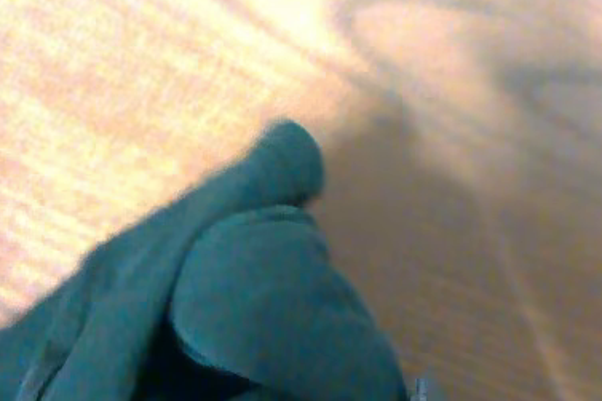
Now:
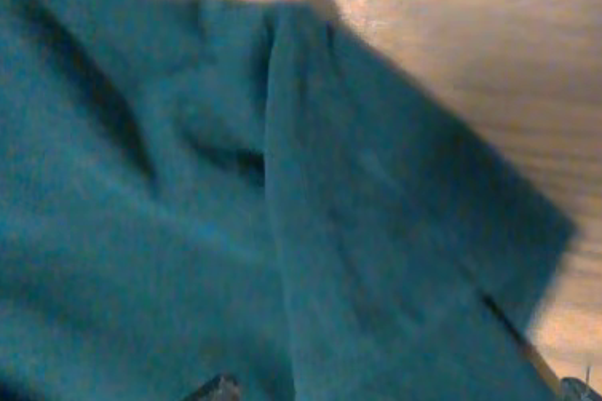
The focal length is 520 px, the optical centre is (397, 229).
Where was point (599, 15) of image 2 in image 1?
out of view
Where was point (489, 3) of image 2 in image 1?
out of view
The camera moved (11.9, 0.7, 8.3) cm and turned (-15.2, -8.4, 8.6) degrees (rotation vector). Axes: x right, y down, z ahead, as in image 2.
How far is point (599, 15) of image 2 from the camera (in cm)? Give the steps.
Same point in image 1: out of view, so can't triangulate
Depth ≈ 16.6 cm
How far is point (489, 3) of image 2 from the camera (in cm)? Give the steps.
Same point in image 1: out of view, so can't triangulate
Depth ≈ 16.5 cm
